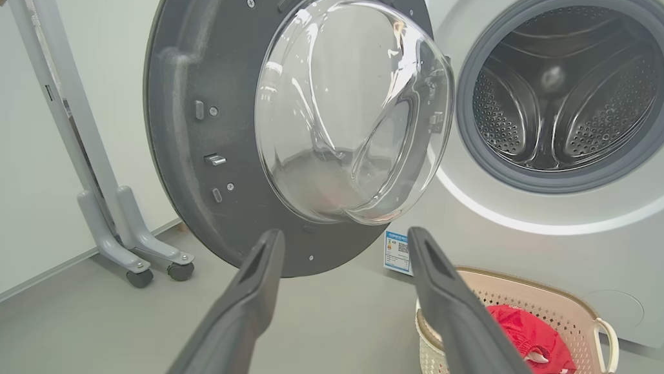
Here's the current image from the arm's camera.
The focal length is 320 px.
1. Compared with the grey wheeled stand located at (122,239), is the surface at (359,132) closer to the camera? Return a boolean.
True
2. What's the range from the camera to the red clothes located at (534,345)?
19.7 inches.
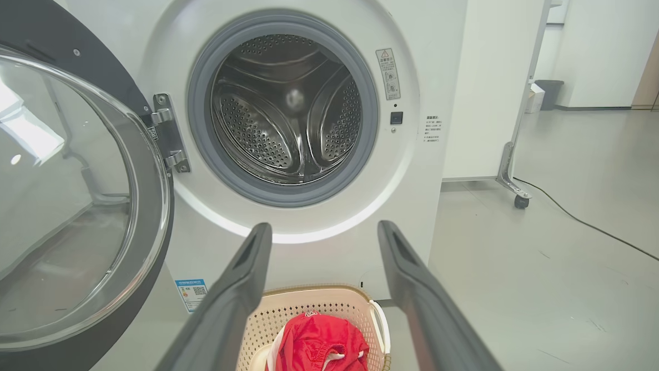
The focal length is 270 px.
3. Compared with the cream basket located at (320,306), is the red clothes located at (317,354) closer to the camera? Return a boolean.
True
4. What's the range from the camera to the white washing machine located at (442,70)?
16.7 inches.
